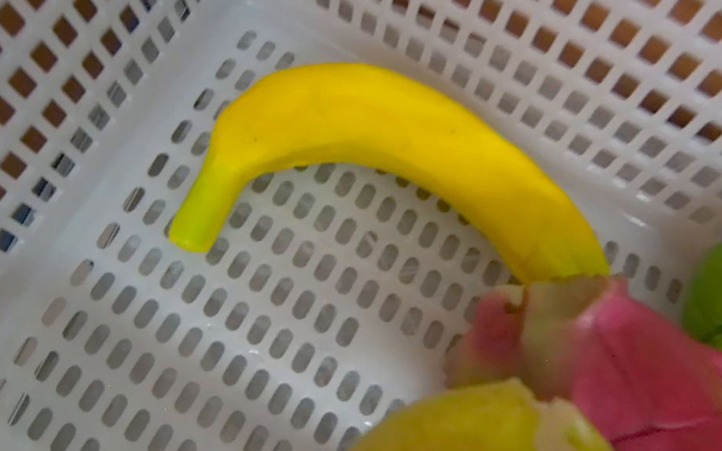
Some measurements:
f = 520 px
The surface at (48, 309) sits 18.6 centimetres from the camera.
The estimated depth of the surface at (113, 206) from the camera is 19.9 centimetres.
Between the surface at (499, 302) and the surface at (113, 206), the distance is 14.5 centimetres.
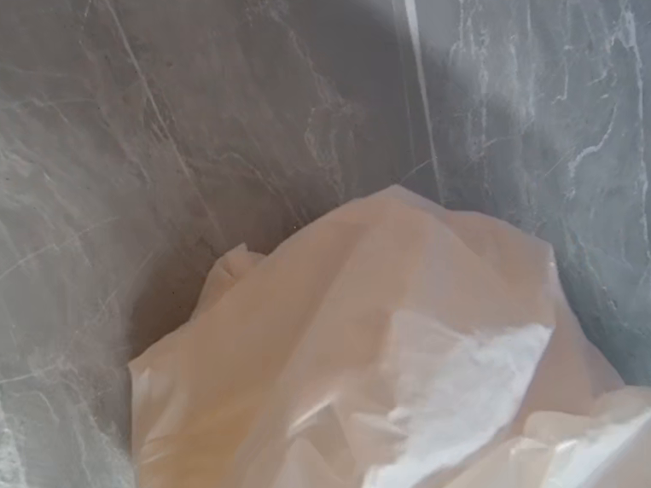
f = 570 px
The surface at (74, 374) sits 19.6 centimetres from the camera.
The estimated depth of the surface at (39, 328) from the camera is 18.7 centimetres.
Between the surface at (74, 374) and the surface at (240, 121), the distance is 10.9 centimetres.
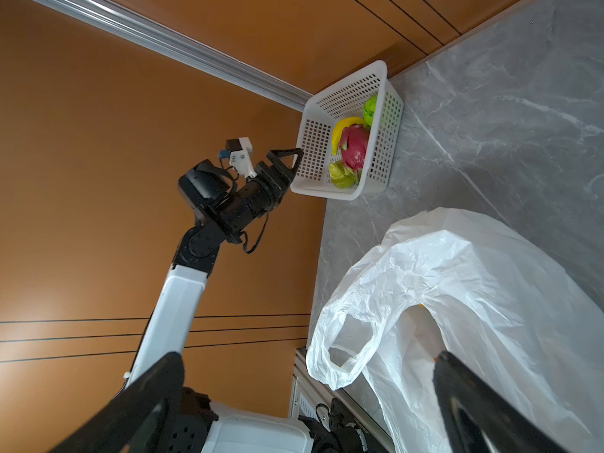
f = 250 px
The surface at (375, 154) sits 50.8 centimetres from the camera.
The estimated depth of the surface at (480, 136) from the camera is 40.3 centimetres.
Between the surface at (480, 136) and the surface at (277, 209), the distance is 52.8 centimetres.
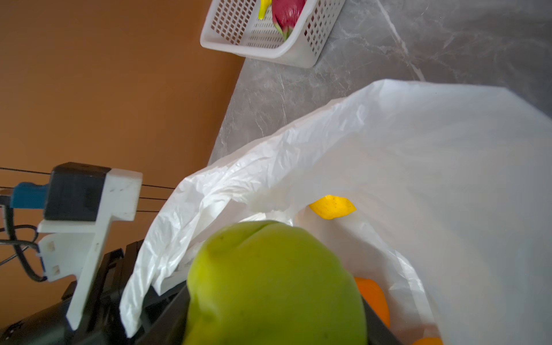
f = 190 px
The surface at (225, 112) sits 59.7 centimetres from the camera.
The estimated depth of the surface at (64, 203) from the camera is 11.6 centimetres.
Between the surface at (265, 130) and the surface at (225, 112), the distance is 22.9 centimetres.
